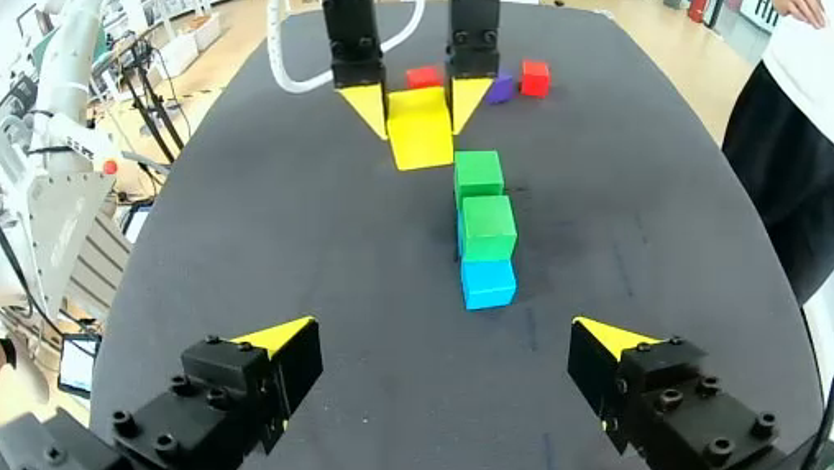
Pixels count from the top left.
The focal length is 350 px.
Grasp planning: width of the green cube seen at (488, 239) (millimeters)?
30 mm
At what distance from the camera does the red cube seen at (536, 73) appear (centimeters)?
37.2 cm
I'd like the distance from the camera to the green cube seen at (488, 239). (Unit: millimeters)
201 mm
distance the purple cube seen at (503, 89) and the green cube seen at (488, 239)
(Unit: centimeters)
22.3 cm
